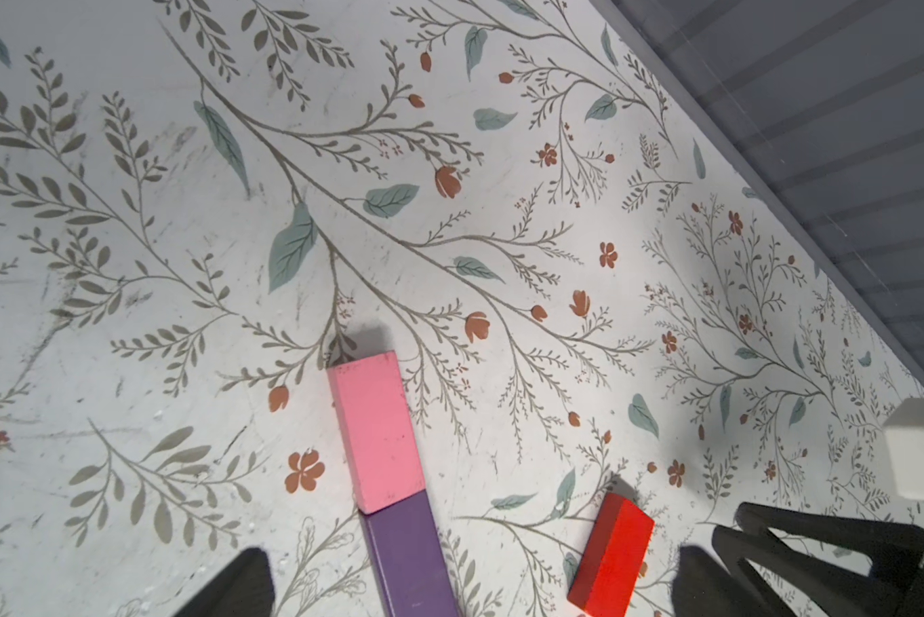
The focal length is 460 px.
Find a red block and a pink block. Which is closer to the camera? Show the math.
Red block: pixel (621, 533), depth ~ 25.1 cm
Pink block: pixel (372, 410), depth ~ 19.5 cm
Comparison: 19.5 < 25.1
Closer: pink block
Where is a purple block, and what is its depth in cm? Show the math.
Pixel: (399, 529)
Edges: (379, 586), (445, 568)
Size in the image = sqrt((445 - 379)**2 + (586 - 568)**2) = 68 px
Physical size ~ 2.9 cm
Distance from the camera = focal length * physical size / size in the image = 460 * 2.9 / 68 = 19.6 cm
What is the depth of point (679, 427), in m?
0.306
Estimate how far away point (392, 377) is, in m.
0.201
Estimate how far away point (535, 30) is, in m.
0.287
